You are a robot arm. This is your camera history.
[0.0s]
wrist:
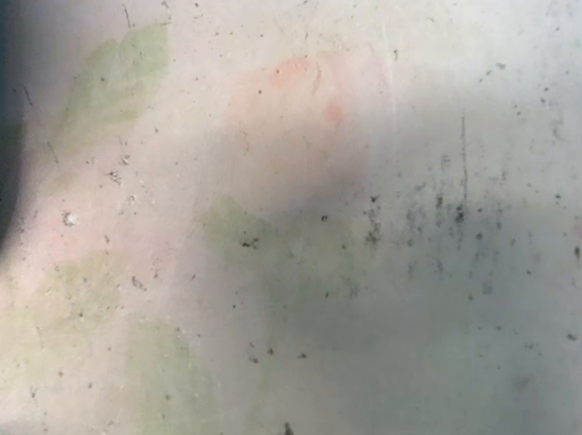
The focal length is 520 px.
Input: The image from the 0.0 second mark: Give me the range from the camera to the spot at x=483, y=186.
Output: 14.3 cm
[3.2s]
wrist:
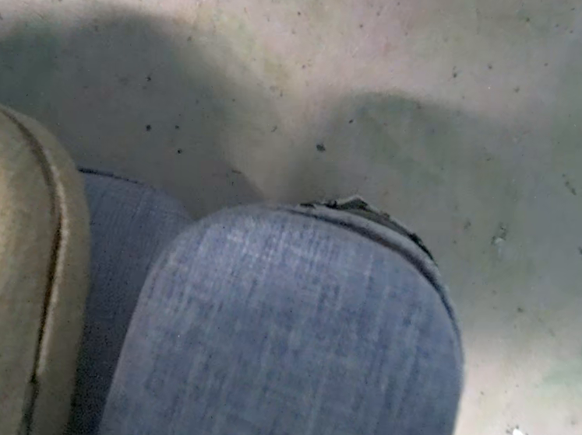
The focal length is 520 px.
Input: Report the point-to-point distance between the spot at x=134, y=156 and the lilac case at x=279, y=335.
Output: 8.3 cm
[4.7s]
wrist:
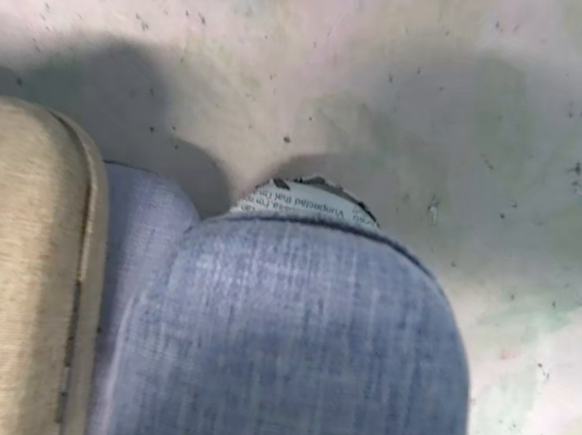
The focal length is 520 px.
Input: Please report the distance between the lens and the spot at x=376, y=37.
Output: 19.5 cm
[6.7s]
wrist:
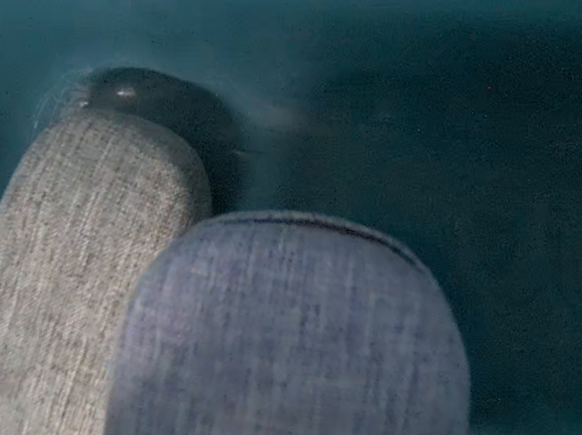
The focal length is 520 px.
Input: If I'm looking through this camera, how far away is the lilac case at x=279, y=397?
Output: 7.9 cm
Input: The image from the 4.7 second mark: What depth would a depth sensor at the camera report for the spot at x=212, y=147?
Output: 19.1 cm
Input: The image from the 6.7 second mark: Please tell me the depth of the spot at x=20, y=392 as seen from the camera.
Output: 12.4 cm
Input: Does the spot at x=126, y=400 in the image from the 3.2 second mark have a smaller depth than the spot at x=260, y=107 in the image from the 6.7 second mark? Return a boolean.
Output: true
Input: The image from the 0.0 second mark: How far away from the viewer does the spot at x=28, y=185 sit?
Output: 16.7 cm
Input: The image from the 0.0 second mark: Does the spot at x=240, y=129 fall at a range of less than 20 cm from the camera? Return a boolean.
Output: true
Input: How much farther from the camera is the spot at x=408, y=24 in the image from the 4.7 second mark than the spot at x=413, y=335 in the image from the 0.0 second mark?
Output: 5.3 cm
